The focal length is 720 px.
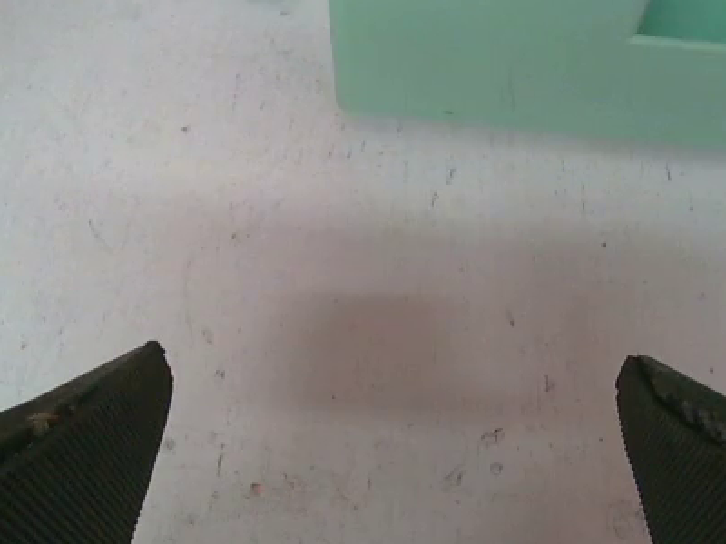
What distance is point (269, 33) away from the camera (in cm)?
25.4

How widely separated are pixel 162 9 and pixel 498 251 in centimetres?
14.8

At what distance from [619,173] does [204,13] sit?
154mm

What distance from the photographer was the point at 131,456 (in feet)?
0.405

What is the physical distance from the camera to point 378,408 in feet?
0.631

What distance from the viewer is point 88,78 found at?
0.245 meters

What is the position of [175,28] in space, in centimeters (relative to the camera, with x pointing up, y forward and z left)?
(8.5, 25.5, 6.5)

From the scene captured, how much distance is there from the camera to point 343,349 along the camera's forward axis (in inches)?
7.87

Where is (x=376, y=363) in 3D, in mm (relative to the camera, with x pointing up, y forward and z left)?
(-25, 198, -4)

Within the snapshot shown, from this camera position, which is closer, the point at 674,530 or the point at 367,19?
the point at 674,530

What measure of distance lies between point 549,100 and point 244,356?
4.58 inches

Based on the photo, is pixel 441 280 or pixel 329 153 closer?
pixel 441 280

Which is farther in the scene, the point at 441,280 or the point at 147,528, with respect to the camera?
the point at 441,280

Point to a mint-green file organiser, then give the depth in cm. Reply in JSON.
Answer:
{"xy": [639, 4], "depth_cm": 17.9}

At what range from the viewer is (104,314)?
0.675ft

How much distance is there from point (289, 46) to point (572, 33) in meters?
0.103

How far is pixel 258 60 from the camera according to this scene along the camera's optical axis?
0.814 feet

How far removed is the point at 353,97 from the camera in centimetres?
22.4
